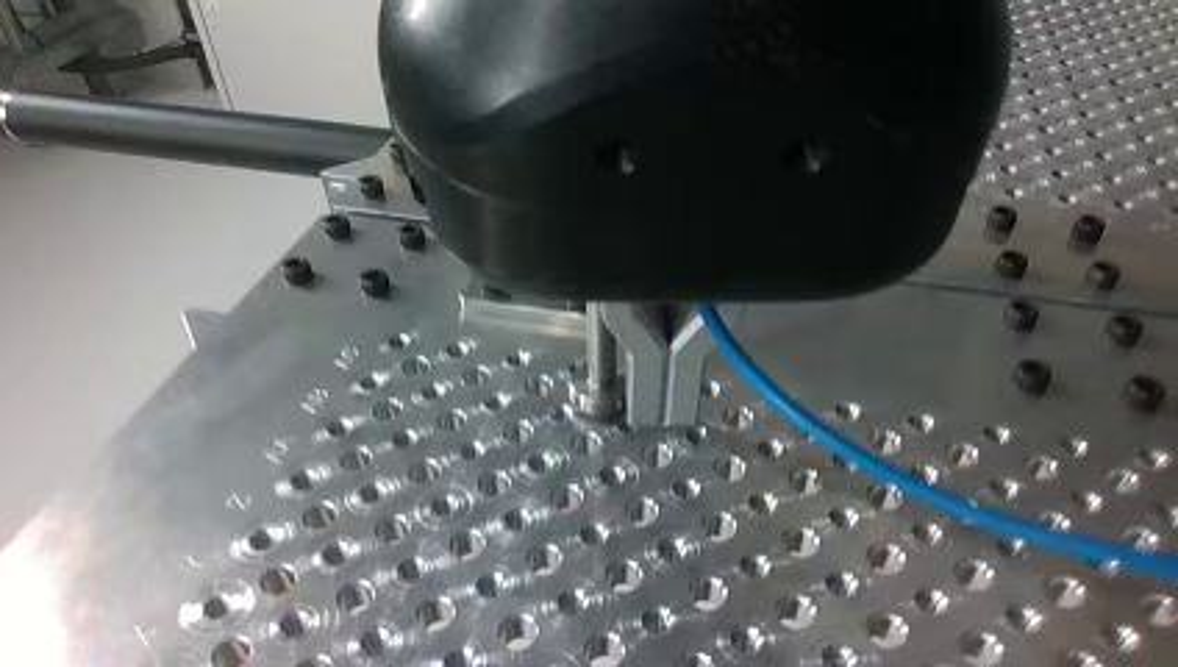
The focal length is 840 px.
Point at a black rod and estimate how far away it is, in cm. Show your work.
Pixel: (173, 132)
Endpoints: (190, 159), (196, 109)
Apparent span = sqrt((196 - 190)**2 + (159 - 109)**2) = 50 px
Real span ~ 2.7 cm
Distance from the camera = focal length * real span / apparent span = 840 * 2.7 / 50 = 45.4 cm
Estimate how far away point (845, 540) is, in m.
0.210
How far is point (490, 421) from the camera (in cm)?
24.3
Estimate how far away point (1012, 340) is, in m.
0.268
